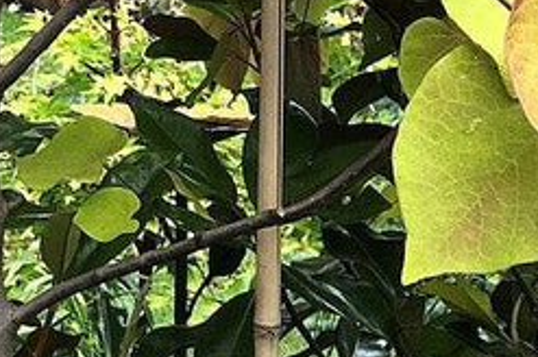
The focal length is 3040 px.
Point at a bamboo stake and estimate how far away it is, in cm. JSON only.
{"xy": [271, 234], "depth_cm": 162.3}
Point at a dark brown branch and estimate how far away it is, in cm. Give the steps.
Position in the image: (210, 238)
Opposite edges: (14, 312), (393, 146)
Apparent size = sqrt((393 - 14)^2 + (312 - 146)^2) = 414 px
True size: about 21.5 cm
Depth = focal length * true size / apparent size = 3040 * 21.5 / 414 = 157.9 cm
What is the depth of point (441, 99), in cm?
124.9
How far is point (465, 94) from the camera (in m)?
1.25
